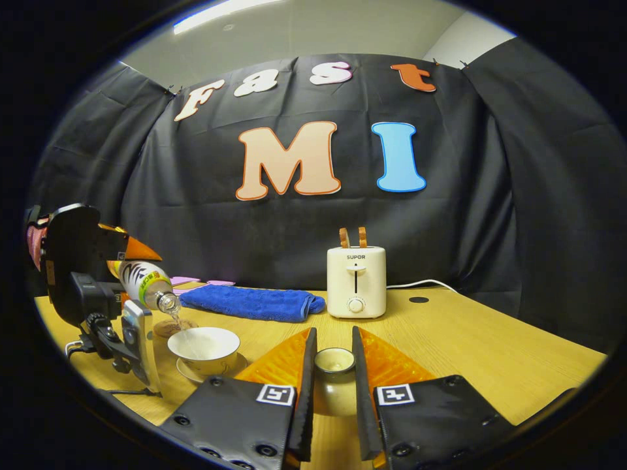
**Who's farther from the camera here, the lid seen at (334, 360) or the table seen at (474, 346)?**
The table

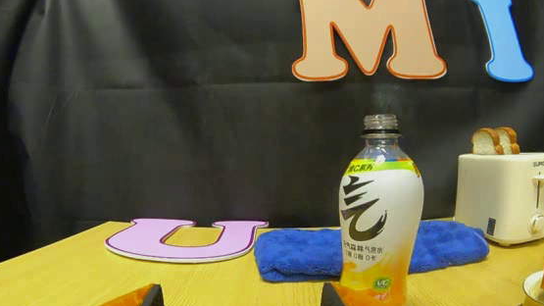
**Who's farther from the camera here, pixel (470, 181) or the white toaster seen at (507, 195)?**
Pixel (470, 181)

